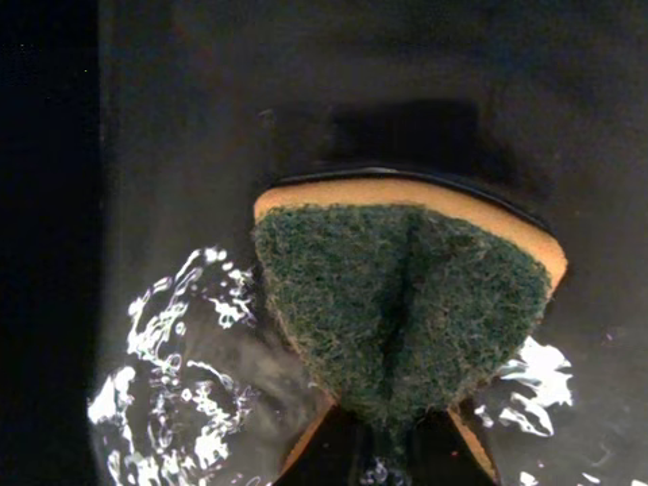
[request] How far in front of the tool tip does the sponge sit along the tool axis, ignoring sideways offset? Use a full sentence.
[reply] The gripper's remaining advance to be level with the sponge is 0.2 inches.
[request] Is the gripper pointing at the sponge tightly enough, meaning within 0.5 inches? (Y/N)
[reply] N
